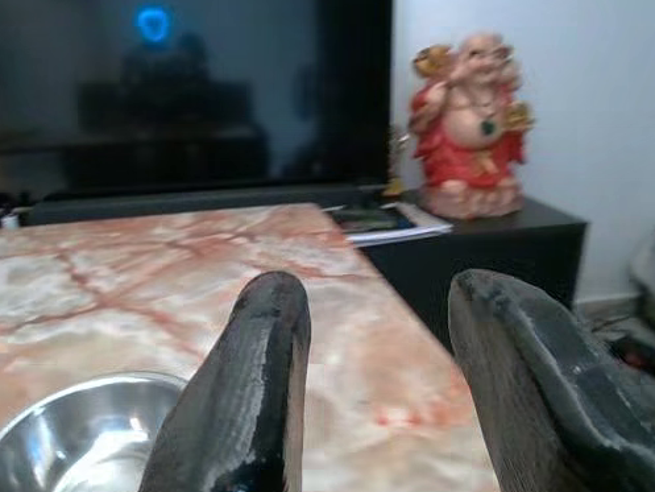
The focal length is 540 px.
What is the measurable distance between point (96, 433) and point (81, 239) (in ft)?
1.684

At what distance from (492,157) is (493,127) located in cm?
8.4

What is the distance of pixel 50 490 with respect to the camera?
0.994ft

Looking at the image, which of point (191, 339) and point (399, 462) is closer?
point (399, 462)

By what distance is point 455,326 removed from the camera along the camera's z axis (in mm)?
105

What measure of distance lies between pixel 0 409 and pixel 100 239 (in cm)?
41.6

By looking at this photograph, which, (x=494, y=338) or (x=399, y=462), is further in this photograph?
(x=399, y=462)

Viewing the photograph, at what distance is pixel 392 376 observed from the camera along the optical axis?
422mm

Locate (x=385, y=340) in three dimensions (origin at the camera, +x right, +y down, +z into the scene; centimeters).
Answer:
(5.2, 8.5, 47.7)

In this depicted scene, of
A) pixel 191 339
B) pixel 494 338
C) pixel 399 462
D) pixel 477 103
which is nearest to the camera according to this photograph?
pixel 494 338

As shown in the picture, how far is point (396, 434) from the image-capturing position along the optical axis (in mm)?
356

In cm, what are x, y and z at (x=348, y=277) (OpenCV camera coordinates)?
(2.4, 3.7, 61.4)

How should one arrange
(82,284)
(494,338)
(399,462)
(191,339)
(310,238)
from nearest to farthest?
(494,338) < (399,462) < (191,339) < (82,284) < (310,238)

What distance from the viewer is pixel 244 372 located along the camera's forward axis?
0.216 ft

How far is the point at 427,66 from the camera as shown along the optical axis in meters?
1.404

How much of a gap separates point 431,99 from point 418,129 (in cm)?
8.7

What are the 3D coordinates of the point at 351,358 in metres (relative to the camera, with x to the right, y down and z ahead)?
(0.020, 0.095, 0.448)

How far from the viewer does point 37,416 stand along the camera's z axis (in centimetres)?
31.5

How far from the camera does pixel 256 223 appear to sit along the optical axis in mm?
830

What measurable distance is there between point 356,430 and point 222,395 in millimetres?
319

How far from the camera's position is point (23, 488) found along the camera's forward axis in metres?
0.284

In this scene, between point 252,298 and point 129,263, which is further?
point 129,263

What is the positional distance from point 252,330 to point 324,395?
341 mm
